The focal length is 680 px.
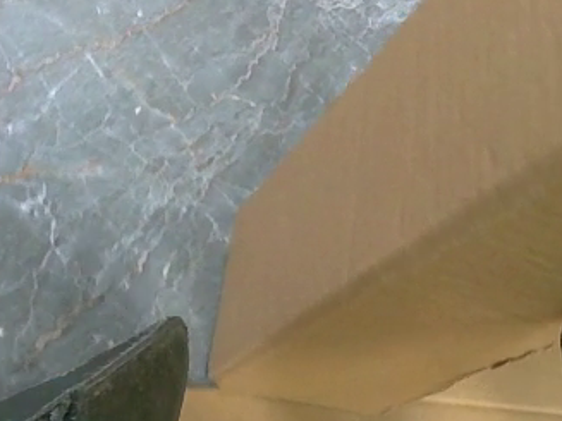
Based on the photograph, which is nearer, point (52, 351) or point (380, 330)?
point (380, 330)

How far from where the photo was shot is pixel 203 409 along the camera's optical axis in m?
0.206

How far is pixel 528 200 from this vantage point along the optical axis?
10.2 cm

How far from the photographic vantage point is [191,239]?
0.228 m

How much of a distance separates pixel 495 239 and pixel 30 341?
0.137 metres

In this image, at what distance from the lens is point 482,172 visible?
0.109 m

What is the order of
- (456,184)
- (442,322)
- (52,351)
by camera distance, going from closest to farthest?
1. (456,184)
2. (442,322)
3. (52,351)

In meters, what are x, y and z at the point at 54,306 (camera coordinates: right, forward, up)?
(-0.064, 0.202, -0.028)

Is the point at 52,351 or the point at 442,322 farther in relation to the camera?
the point at 52,351

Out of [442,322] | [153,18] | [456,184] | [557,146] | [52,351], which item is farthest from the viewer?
[153,18]

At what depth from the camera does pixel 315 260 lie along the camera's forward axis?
0.163 metres

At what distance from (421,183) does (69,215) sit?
0.126 metres

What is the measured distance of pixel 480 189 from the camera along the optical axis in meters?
0.108

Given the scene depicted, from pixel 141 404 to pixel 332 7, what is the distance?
225 millimetres

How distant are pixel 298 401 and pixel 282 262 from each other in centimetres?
6.1

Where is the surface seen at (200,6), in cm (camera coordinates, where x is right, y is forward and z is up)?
(-3.0, 27.2, 7.9)

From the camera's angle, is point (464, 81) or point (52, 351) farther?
point (52, 351)

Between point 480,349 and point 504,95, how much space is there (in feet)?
0.258

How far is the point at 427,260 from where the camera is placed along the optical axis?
0.407 ft

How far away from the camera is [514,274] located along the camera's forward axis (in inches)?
4.93

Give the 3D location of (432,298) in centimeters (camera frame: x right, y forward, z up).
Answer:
(3.2, 13.8, -1.8)

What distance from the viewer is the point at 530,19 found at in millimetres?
108

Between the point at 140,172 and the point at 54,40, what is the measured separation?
5.3 cm
